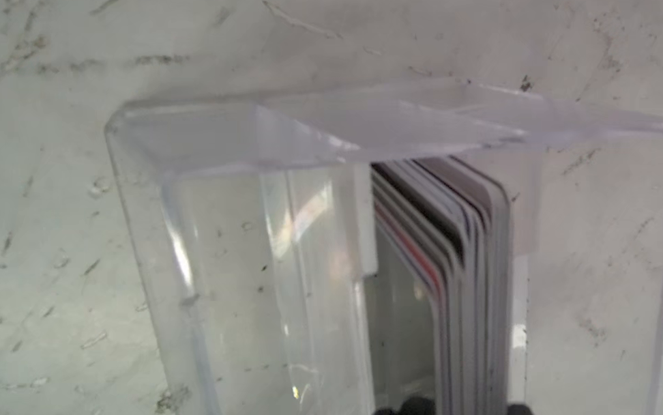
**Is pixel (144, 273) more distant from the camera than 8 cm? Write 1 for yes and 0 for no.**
1

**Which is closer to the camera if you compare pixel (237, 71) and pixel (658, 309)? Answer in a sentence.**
Of pixel (658, 309) and pixel (237, 71), the one nearer the lens is pixel (237, 71).

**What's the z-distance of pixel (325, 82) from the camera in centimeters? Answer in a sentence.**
The distance between the lens and pixel (325, 82) is 12.8 cm.

